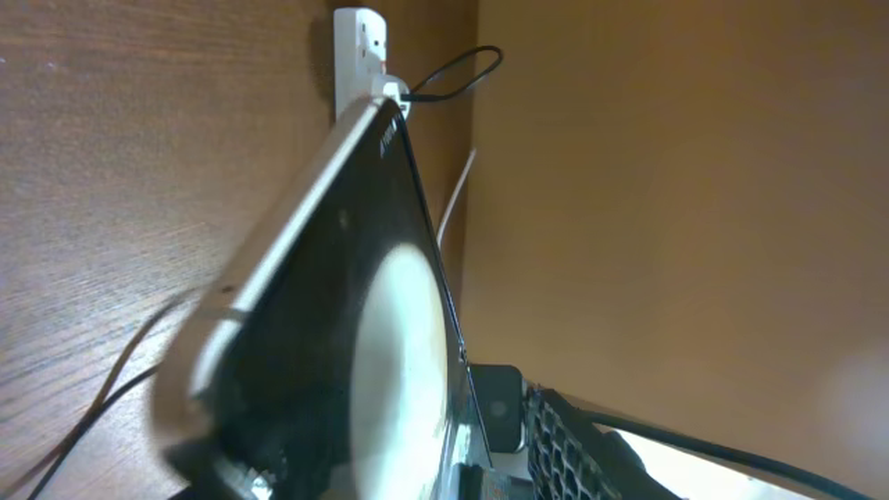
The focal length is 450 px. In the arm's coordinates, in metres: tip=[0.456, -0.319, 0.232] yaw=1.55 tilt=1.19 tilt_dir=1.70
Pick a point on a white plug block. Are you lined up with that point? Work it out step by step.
White plug block: at (359, 25)
Where the gripper would land if it went straight down: (427, 406)
Error right in the picture ≈ 0.316 m (as if seen from straight overhead; perspective puts the point's pixel left of the landing spot)
Error up in the picture ≈ 0.130 m
Picture right, in the arm's axes = (cos(yaw), sin(yaw)) = (cos(1.55), sin(1.55)) = (0.021, 1.000)
Picture up, in the arm's axes = (-sin(yaw), cos(yaw)) = (-1.000, 0.021)
Move = error right * picture right + error up * picture up = 0.316 * (0.021, 1.000) + 0.130 * (-1.000, 0.021) = (-0.123, 0.319) m
New position = tip + move = (0.456, -0.319) + (-0.123, 0.319) = (0.333, 0.000) m
Length of the move = sqrt((-0.123)^2 + 0.319^2) = 0.342 m
Lined up (within 0.02 m)? 0.342 >= 0.02, so no
